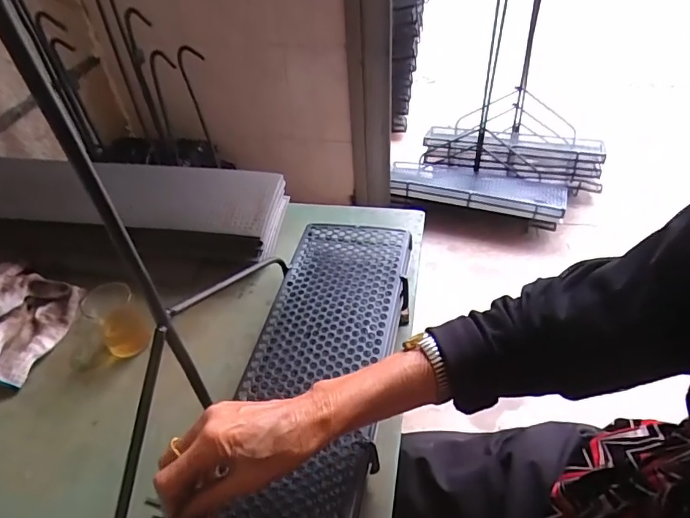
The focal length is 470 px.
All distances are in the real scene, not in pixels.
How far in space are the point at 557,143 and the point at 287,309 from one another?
1374 millimetres

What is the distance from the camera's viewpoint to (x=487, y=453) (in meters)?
0.535

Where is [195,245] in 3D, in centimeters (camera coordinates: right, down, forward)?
(-21.3, -1.9, 67.9)

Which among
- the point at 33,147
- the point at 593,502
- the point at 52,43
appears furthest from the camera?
the point at 33,147

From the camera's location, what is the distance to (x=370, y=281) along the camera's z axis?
1.861 ft

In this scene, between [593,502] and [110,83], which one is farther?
[110,83]

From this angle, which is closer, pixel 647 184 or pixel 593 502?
pixel 593 502

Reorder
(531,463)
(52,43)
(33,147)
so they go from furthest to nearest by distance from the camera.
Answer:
(33,147) > (52,43) > (531,463)

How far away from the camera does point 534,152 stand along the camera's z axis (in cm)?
161.1

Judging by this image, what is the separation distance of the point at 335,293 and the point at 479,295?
1055 mm

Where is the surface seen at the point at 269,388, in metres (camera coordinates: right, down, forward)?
(-0.077, 0.133, 0.483)

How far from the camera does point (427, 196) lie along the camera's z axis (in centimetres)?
169.2

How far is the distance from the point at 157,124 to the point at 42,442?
1110 mm

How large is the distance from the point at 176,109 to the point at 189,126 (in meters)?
0.068

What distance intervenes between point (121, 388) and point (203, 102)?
1.164 metres

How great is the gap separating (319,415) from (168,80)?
1.083 meters

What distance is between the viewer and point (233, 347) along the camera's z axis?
0.610 metres

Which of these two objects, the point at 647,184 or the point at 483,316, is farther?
the point at 647,184

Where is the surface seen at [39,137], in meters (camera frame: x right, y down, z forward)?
(-0.926, -0.367, 1.460)

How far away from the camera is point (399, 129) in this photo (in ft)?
7.652

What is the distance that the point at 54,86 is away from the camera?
1218 millimetres

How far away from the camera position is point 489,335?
1.332 feet

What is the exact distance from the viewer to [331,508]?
39.9cm
